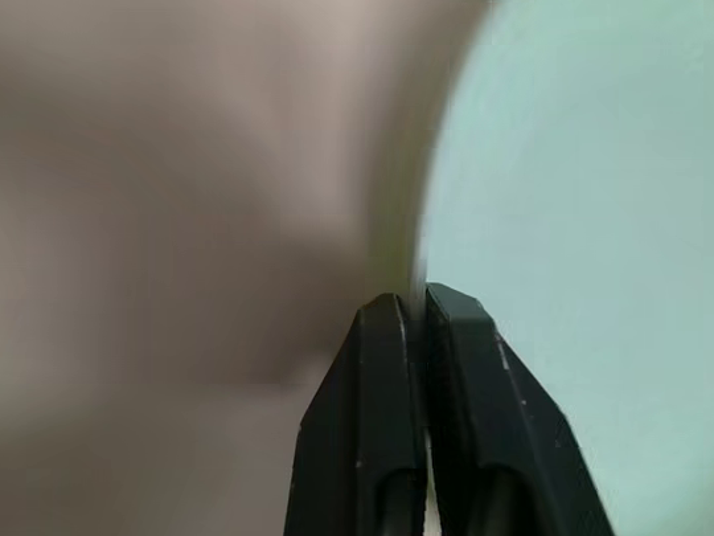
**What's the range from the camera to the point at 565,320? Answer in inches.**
~4.9 in

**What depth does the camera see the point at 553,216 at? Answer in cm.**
~12.2 cm

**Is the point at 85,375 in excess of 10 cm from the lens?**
No

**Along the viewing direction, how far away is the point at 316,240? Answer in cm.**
~10.9 cm

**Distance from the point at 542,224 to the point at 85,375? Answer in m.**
~0.098 m

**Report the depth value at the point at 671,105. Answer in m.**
~0.137 m

